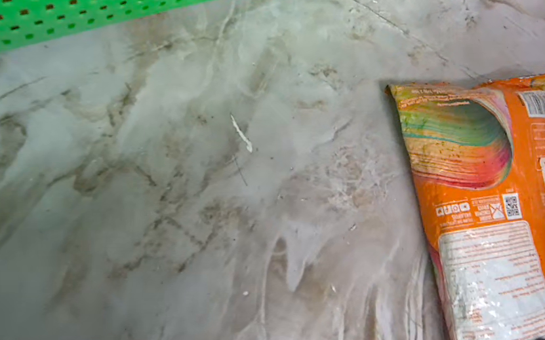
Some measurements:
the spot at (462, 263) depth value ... 8.2 inches.
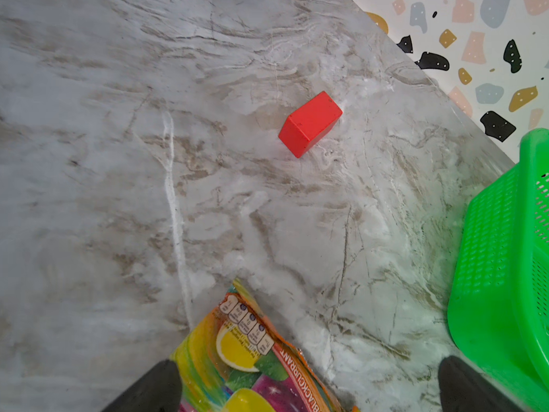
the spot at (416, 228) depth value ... 10.7 inches.
